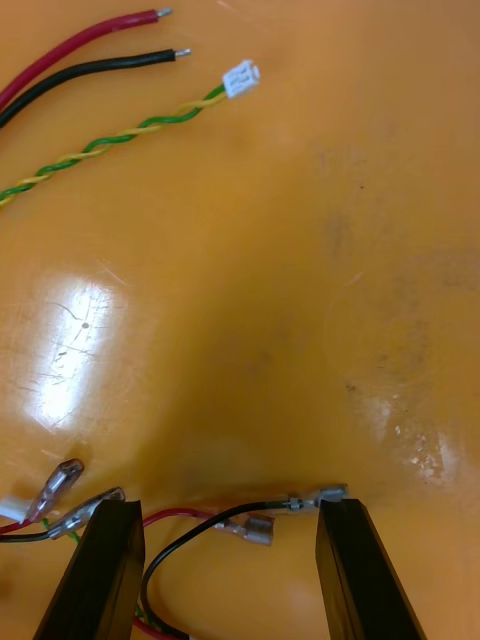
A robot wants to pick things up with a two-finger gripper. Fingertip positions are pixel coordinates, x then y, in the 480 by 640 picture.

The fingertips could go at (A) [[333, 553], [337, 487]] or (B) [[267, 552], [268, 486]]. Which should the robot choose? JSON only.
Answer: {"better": "B", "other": "misses"}

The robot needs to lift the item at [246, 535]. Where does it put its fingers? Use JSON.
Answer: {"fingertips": [[248, 580], [275, 456]]}

